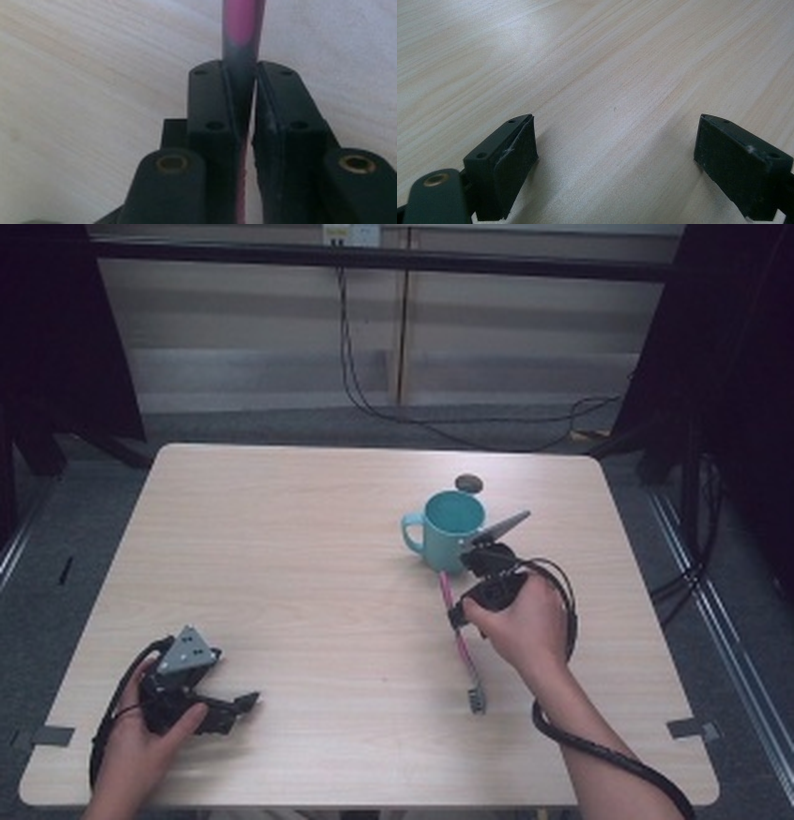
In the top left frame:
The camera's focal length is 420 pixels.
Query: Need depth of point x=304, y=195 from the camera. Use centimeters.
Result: 7.7 centimeters
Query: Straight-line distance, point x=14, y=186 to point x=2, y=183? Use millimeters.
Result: 6 millimeters
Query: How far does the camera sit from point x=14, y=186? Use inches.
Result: 7.4 inches
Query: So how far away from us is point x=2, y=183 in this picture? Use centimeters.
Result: 18.8 centimeters
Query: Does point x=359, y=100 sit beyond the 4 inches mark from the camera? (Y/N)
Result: Y
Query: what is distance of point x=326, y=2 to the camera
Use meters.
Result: 0.151 meters
